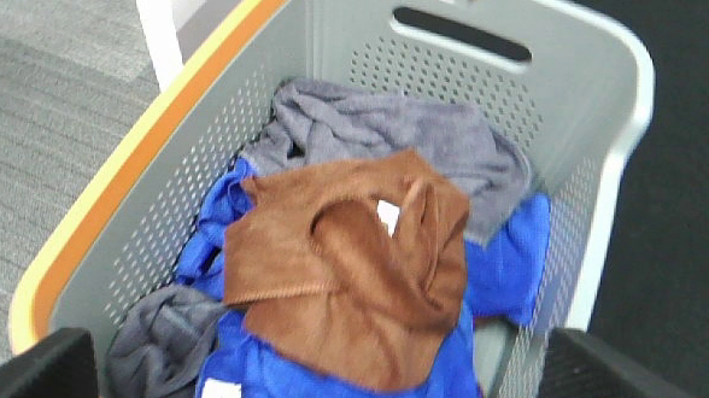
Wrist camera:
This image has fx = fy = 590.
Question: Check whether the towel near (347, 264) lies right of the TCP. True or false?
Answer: true

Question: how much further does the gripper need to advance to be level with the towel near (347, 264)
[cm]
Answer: 24.1 centimetres

